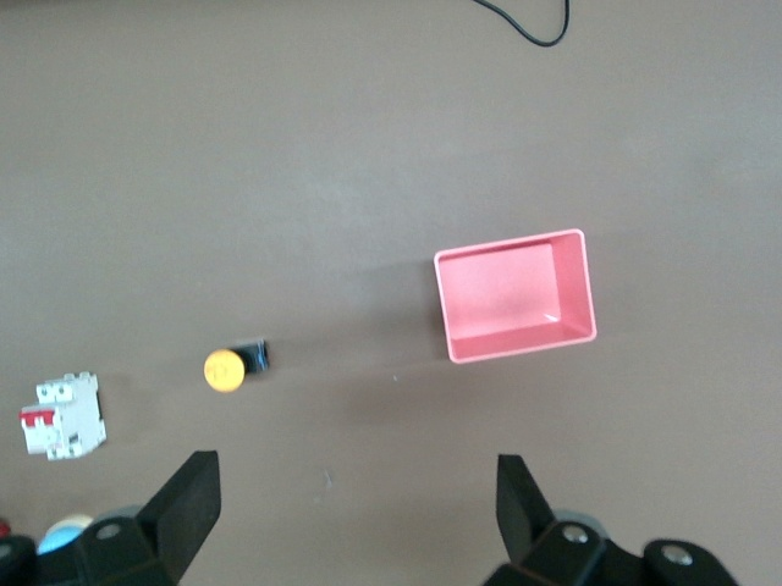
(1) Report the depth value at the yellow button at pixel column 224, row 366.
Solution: About 17.1 in from the camera.
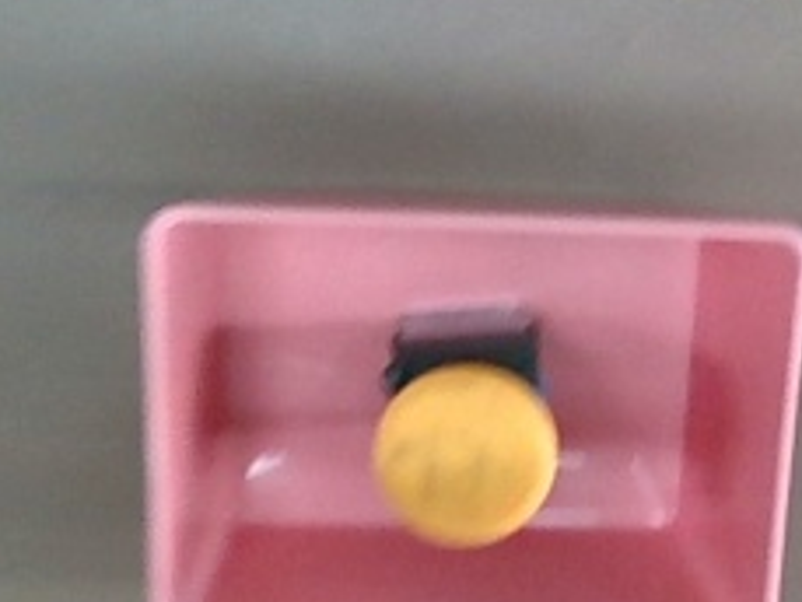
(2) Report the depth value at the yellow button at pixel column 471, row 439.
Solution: About 11.3 in from the camera.
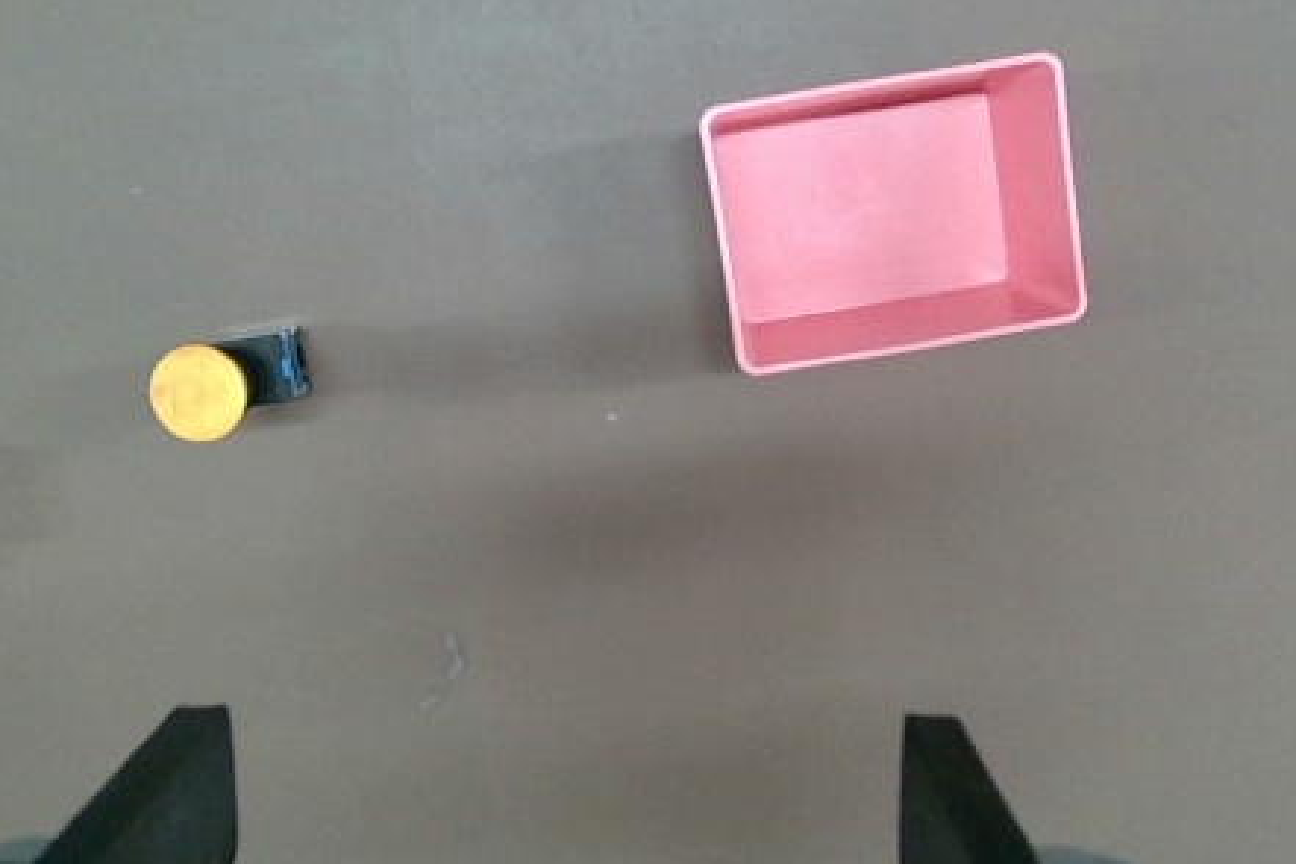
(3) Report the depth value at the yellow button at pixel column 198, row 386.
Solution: About 17.1 in from the camera.
